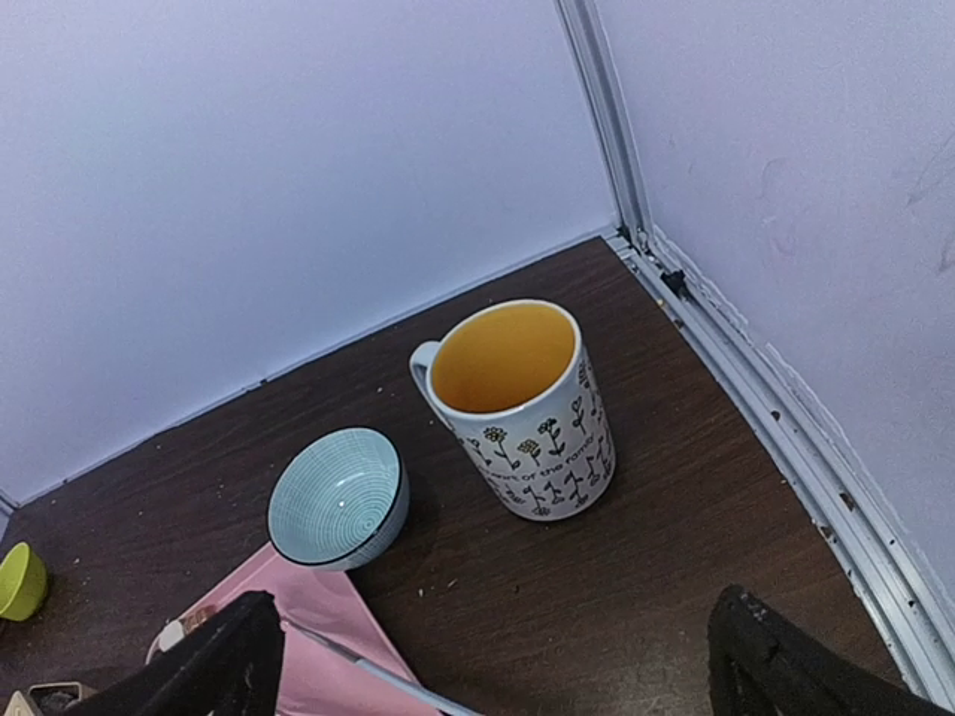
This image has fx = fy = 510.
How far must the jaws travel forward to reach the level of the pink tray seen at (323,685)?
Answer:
~10 centimeters
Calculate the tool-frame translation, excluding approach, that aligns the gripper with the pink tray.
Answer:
left 11 centimeters, then down 23 centimeters
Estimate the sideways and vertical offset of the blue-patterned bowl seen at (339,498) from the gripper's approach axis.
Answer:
left 11 centimeters, then down 16 centimeters
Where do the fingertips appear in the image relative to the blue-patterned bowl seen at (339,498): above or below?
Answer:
below
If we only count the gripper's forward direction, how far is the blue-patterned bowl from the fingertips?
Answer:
~23 centimeters
